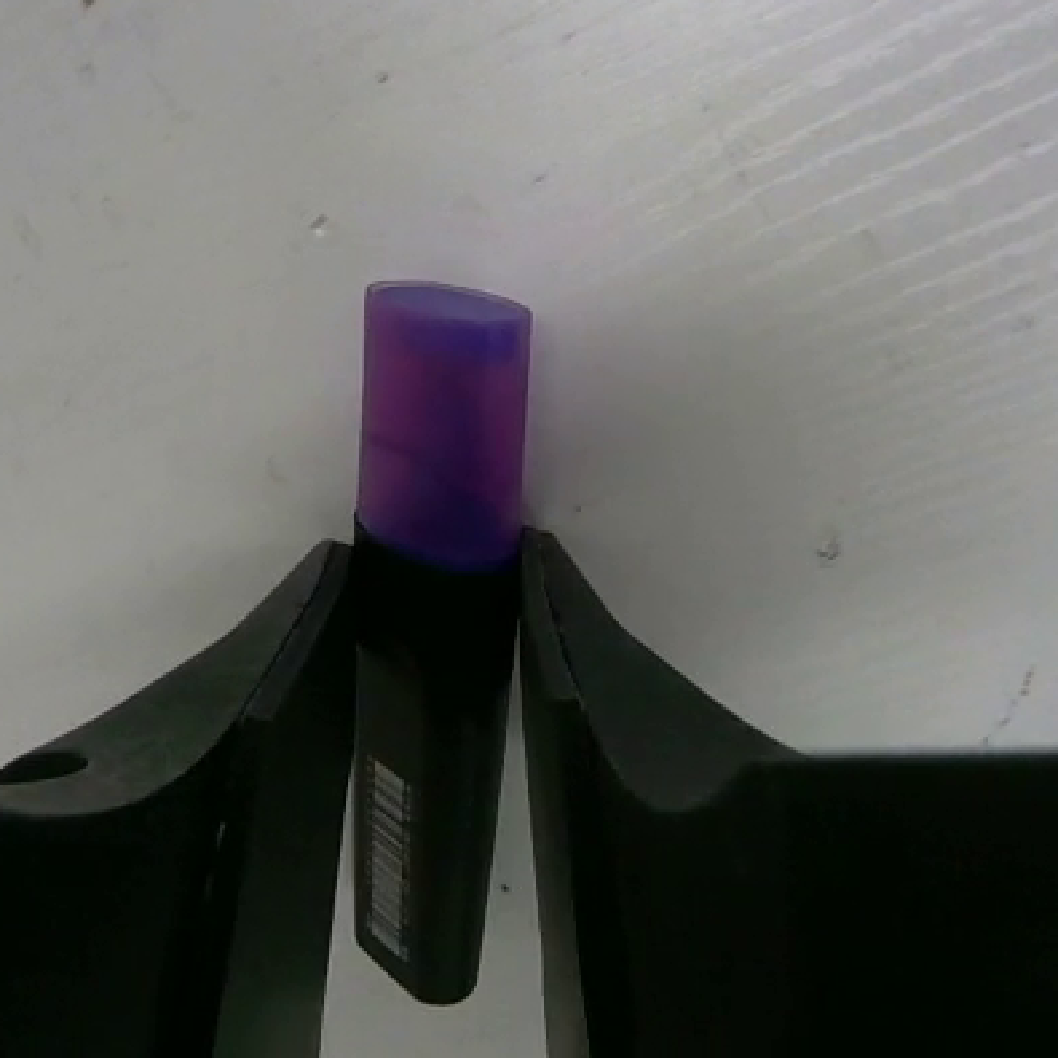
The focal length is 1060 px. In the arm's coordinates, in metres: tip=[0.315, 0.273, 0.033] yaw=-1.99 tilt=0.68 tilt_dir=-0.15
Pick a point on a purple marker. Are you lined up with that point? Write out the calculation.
Purple marker: at (448, 349)
Spot straight below the gripper: (442, 559)
Offset right in the image ~ 0.005 m
Offset up in the image ~ 0.032 m
Image right, in the arm's axes = (cos(yaw), sin(yaw)) = (cos(-1.99), sin(-1.99)) = (-0.407, -0.913)
Image up, in the arm's axes = (-sin(yaw), cos(yaw)) = (0.913, -0.407)
Move = offset right * image right + offset up * image up = 0.005 * (-0.407, -0.913) + 0.032 * (0.913, -0.407) = (0.027, -0.018) m
Goal = tip + move = (0.315, 0.273) + (0.027, -0.018) = (0.342, 0.255) m
Length of the move = sqrt(0.027**2 + (-0.018)**2) = 0.032 m
Lined up (within 0.02 m)? 0.032 >= 0.02, so no
